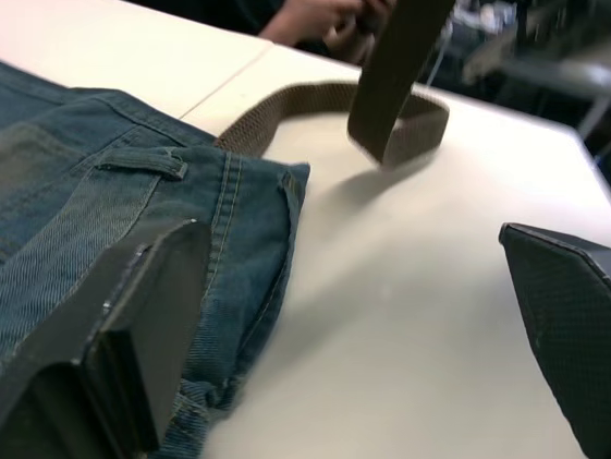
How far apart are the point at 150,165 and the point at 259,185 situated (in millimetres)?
61

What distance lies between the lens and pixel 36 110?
308mm

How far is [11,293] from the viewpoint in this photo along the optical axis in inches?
6.82

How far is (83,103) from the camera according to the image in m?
0.292

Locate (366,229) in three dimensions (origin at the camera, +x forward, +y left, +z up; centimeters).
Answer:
(28.0, -4.0, 0.0)

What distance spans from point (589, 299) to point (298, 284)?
0.577 ft

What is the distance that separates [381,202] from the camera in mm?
307

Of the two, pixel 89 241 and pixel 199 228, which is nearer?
pixel 199 228

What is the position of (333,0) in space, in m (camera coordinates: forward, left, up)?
(0.745, -0.050, 0.400)

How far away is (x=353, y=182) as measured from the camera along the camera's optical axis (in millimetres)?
316

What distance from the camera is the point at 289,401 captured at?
0.176 metres

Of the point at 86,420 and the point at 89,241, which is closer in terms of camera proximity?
the point at 86,420

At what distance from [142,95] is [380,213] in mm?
216

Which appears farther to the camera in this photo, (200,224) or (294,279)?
(294,279)

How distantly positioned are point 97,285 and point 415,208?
27.1 centimetres

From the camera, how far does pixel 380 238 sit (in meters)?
0.276

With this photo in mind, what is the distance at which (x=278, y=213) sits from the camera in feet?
0.800

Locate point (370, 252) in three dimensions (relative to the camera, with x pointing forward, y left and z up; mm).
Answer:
(265, -41, -14)

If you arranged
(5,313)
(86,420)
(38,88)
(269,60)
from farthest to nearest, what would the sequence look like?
1. (269,60)
2. (38,88)
3. (5,313)
4. (86,420)

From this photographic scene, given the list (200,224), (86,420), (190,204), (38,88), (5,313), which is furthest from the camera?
(38,88)

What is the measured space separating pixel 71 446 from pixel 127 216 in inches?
6.92

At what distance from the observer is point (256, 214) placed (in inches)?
9.44

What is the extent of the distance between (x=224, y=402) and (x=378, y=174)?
21.6 cm
